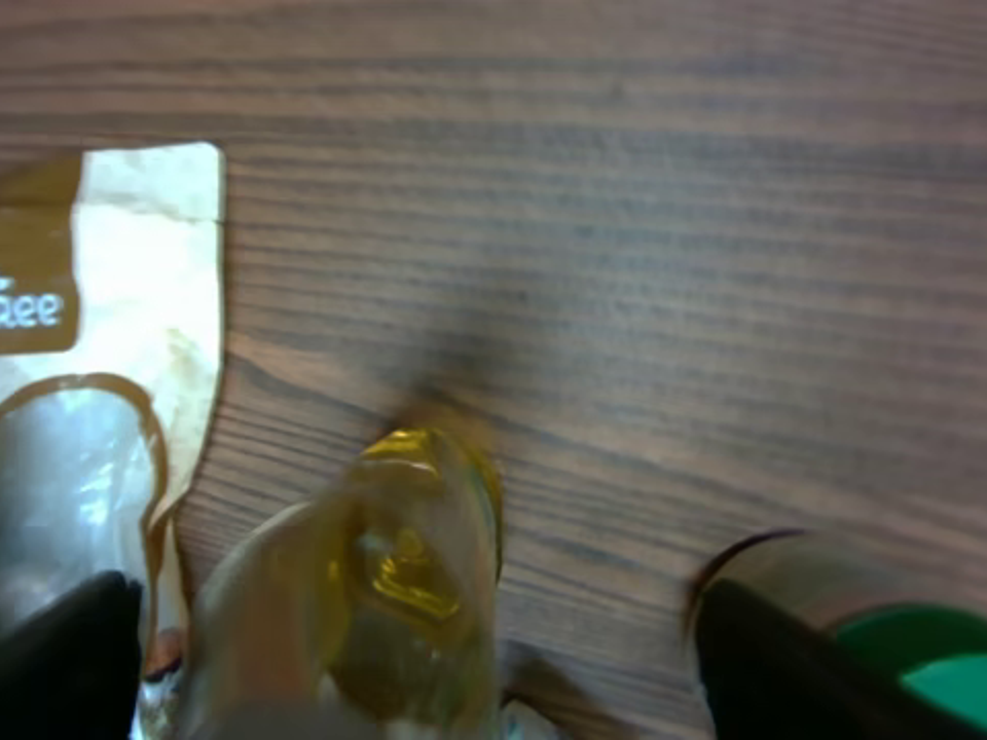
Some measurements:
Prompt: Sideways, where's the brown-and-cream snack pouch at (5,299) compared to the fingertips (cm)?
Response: Left by 13.4 centimetres.

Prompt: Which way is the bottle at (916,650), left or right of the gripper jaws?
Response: Right.

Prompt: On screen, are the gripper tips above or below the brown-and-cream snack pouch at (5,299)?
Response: Below.

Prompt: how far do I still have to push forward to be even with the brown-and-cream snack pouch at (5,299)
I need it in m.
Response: 0.122 metres.

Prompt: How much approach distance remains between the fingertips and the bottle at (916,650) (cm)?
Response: 1.9 centimetres.

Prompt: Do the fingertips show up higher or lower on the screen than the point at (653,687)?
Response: Higher.

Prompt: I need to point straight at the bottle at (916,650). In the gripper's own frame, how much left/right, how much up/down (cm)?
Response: Right by 8.9 centimetres; down by 2.8 centimetres.

